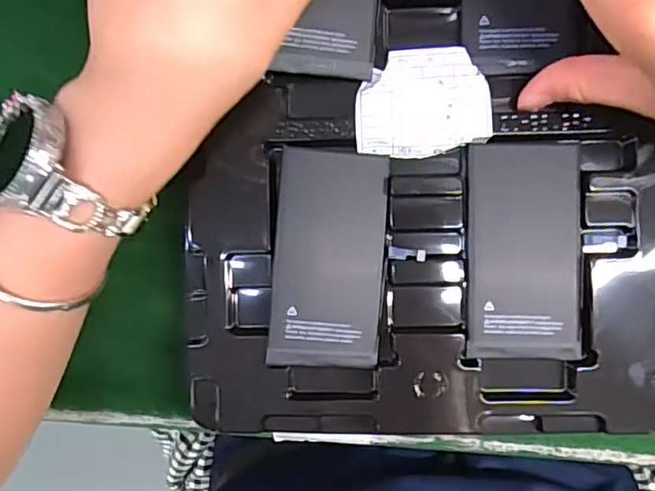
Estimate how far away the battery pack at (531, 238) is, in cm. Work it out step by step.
Edges: (524, 144), (523, 358)
Actual span ≈ 9.7 cm
Span in pixels = √((524 − 523)² + (358 − 144)²) = 214 px
Focal length ≈ 580 px
Depth = focal length × actual span / span in pixels = 580 × 9.7 / 214 = 26.3 cm
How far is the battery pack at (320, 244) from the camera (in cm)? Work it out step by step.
Edges: (337, 151), (321, 365)
Actual span ≈ 9.8 cm
Span in pixels = √((337 − 321)² + (365 − 151)²) = 215 px
Depth = focal length × actual span / span in pixels = 580 × 9.8 / 215 = 26.4 cm
